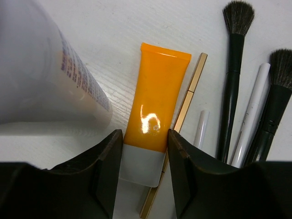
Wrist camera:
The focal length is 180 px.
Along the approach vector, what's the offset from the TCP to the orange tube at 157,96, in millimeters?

20 millimeters

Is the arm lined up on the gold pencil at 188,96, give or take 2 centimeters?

no

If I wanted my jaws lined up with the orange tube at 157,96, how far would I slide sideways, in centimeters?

right by 1.0 centimeters

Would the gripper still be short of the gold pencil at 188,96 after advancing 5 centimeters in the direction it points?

no

